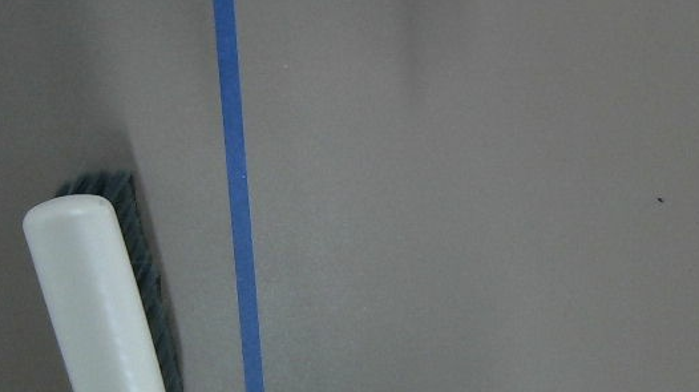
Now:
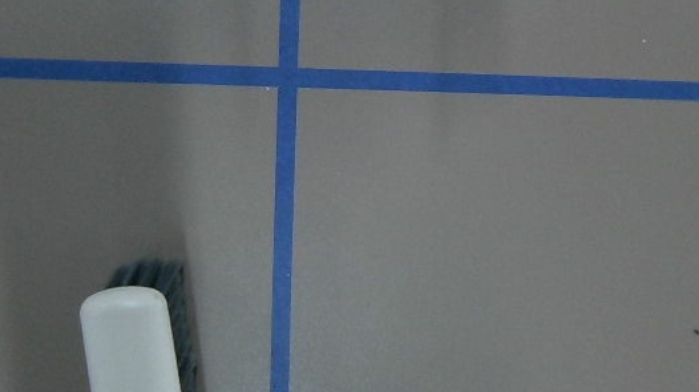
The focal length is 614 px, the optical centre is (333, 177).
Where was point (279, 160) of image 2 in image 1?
[221, 56]
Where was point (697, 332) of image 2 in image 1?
[660, 201]
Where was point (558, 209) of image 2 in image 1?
[516, 86]
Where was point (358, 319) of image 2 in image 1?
[319, 216]
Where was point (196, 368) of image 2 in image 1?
[158, 278]
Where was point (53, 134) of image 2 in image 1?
out of view
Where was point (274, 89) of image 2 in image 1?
out of view
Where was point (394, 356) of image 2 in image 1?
[359, 250]
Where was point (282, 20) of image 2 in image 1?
out of view
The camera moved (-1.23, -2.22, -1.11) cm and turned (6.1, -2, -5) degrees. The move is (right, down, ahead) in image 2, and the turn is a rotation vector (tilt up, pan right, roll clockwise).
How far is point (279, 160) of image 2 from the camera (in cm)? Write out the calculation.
Same point in image 1: (221, 56)
Lens distortion: small
With the camera's turn undone = (221, 56) rotated by (-6.1, 2, 5) degrees = (252, 115)
Shift in y = 115 - 160 = -45 px
Pixels from centre = 115 - 177 = -62 px
Depth = (focal length * move down - pixels from centre * move ahead) / shift = (614 * (-2.22) - (-62) * (-1.11)) / (-45) = (-1363.08 - 68.82) / (-45) = -1431.9 / (-45) = 31.8 cm
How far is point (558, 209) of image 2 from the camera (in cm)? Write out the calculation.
Same point in image 1: (516, 86)
Lens distortion: small
With the camera's turn undone = (516, 86) rotated by (-6.1, 2, 5) degrees = (542, 168)
Shift in y = 168 - 209 = -41 px
Pixels from centre = 168 - 177 = -9 px
Depth = (focal length * move down - pixels from centre * move ahead) / shift = (614 * (-2.22) - (-9) * (-1.11)) / (-41) = (-1363.08 - 9.99) / (-41) = -1373.07 / (-41) = 33.5 cm
